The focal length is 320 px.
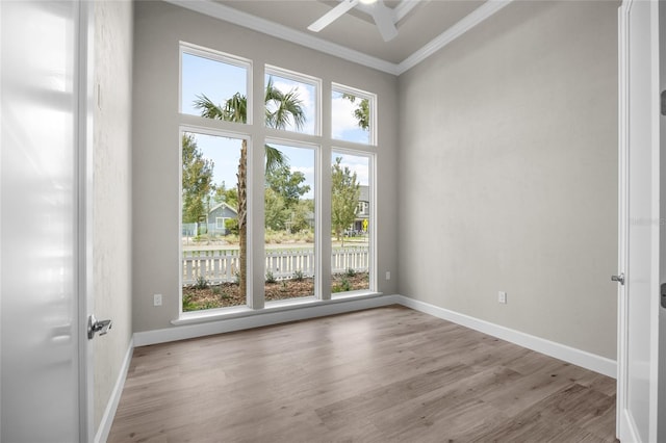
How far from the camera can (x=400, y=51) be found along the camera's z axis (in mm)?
4355

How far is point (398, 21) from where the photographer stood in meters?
3.66

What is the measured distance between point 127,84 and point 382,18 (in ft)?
7.18

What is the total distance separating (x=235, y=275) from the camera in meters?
3.74

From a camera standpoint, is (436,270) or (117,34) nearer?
(117,34)

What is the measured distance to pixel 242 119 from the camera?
12.3 ft

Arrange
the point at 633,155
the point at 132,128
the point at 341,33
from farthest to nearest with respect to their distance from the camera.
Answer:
the point at 341,33
the point at 132,128
the point at 633,155

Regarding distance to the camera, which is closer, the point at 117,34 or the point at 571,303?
the point at 117,34

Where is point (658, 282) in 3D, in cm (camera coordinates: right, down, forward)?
(122, 23, 121)

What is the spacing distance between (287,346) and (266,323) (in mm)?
725

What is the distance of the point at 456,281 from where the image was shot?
384cm

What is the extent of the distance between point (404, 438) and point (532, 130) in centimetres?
287

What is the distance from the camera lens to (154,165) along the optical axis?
10.5 feet

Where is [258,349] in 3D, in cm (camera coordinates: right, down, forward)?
(-70, 121, 303)

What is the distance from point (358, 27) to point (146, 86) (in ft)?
7.97

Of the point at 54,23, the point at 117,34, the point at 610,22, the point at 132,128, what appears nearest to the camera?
the point at 54,23

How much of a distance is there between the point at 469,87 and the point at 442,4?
91 cm

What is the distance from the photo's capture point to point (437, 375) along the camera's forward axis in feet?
8.27

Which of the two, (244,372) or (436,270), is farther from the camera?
(436,270)

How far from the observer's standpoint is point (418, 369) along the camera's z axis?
2627 mm

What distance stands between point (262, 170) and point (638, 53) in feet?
10.5

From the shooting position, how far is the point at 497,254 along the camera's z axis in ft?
11.1

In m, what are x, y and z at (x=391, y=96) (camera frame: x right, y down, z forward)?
(0.87, -1.85, 4.75)
